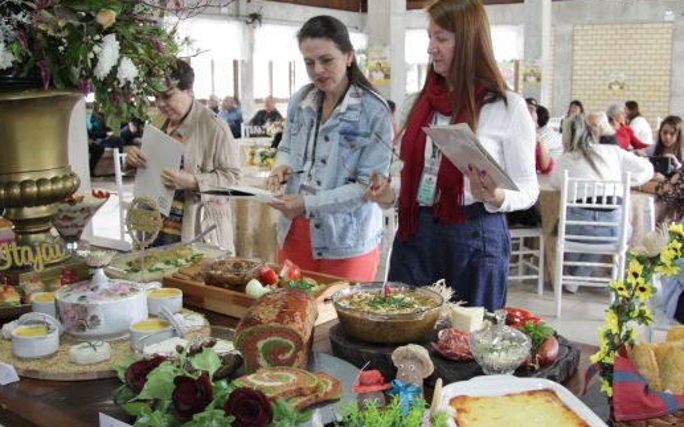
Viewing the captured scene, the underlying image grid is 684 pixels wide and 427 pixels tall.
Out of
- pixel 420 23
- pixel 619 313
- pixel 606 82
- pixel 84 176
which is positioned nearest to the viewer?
pixel 619 313

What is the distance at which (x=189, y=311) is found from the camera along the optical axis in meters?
1.66

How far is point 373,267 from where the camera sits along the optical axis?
7.91ft

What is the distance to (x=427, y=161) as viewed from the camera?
2.08 meters

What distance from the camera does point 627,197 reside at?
4394mm

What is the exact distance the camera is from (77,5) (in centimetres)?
171

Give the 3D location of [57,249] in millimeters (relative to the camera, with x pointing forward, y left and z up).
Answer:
(1971, 763, -95)

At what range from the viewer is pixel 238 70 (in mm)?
16043

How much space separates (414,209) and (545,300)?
122 inches

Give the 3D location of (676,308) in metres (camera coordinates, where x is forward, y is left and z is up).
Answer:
(2.75, -1.28, -0.36)

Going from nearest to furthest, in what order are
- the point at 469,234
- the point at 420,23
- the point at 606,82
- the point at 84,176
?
the point at 469,234 → the point at 84,176 → the point at 606,82 → the point at 420,23

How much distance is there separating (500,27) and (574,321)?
1293 centimetres

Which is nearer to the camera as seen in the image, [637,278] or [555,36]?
[637,278]

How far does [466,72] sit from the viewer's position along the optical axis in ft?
6.41

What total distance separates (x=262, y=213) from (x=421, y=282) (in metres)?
2.59

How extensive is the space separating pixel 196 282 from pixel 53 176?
0.47 meters

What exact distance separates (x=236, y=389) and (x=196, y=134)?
6.60ft

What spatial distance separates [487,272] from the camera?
2.00 m

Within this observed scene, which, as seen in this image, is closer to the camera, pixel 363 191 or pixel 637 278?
pixel 637 278

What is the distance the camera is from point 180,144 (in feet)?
7.80

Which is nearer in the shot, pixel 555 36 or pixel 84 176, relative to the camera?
pixel 84 176

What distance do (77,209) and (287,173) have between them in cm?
65

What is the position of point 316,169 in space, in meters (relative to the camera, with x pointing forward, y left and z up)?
(2.30, 0.08, 0.14)
